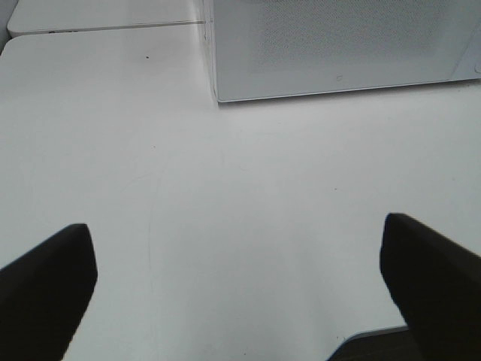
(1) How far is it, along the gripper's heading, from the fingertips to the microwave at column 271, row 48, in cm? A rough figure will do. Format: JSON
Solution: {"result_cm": 40}
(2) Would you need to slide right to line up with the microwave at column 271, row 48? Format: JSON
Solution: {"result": true}
